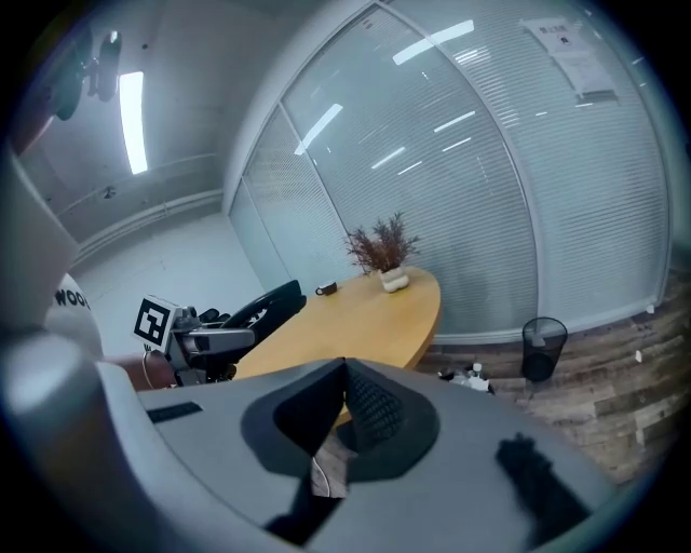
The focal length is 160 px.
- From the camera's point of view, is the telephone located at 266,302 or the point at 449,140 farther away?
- The point at 449,140.
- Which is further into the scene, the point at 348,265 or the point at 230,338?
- The point at 348,265.
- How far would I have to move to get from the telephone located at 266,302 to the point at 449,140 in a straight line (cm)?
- 100 cm.
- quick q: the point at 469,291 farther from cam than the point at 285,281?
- No.
